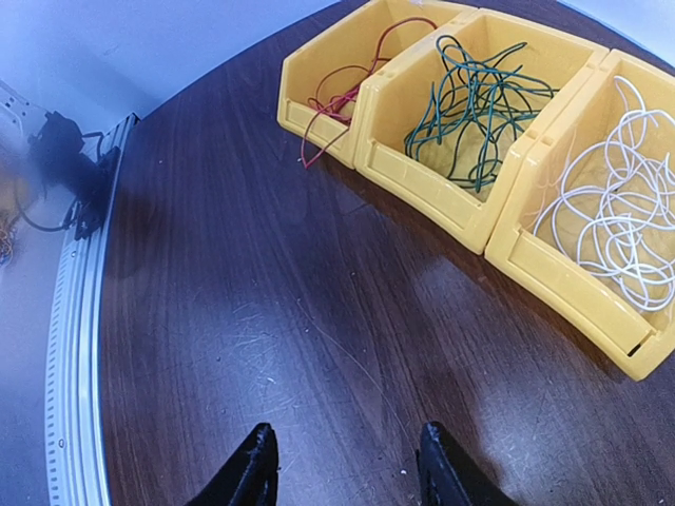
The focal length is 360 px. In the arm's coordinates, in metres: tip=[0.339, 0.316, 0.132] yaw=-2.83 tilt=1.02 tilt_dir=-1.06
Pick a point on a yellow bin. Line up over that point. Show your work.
Yellow bin: at (561, 58)
Where the gripper would land: (413, 447)
Error right in the picture ~ 0.163 m
Error up in the picture ~ 0.234 m
Picture right, in the arm's axes = (cos(yaw), sin(yaw)) = (cos(-2.83), sin(-2.83)) = (-0.952, -0.307)
Picture up, in the arm's axes = (-sin(yaw), cos(yaw)) = (0.307, -0.952)
Move = error right * picture right + error up * picture up = 0.163 * (-0.952, -0.307) + 0.234 * (0.307, -0.952) = (-0.083, -0.273) m
Target = tip + move = (0.339, 0.316) + (-0.083, -0.273) = (0.256, 0.043) m
Distance to move = sqrt((-0.083)**2 + (-0.273)**2) = 0.285 m
Lined up already (within 0.02 m)? 0.285 >= 0.02, so no
